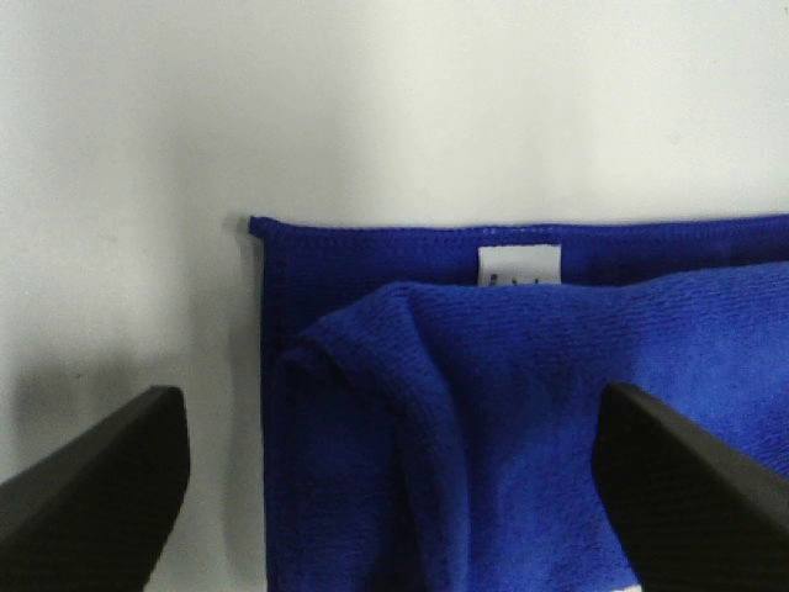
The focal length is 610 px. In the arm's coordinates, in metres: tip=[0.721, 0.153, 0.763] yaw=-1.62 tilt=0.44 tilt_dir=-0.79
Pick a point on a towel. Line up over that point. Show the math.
Towel: at (494, 406)
Spot straight below the gripper: (385, 423)
Gap right in the picture ≈ 0.023 m
Gap up in the picture ≈ 0.002 m
Picture right, in the arm's axes = (cos(yaw), sin(yaw)) = (cos(-1.62), sin(-1.62)) = (-0.049, -0.999)
Picture up, in the arm's axes = (-sin(yaw), cos(yaw)) = (0.999, -0.049)
Move = gap right × picture right + gap up × picture up = 0.023 × (-0.049, -0.999) + 0.002 × (0.999, -0.049) = (0.001, -0.023) m
Goal = tip + move = (0.721, 0.153) + (0.001, -0.023) = (0.722, 0.130) m
Distance to move = √(0.001² + (-0.023)²) = 0.023 m
Lined up before moving (within 0.02 m)? 0.023 ≥ 0.02, so no
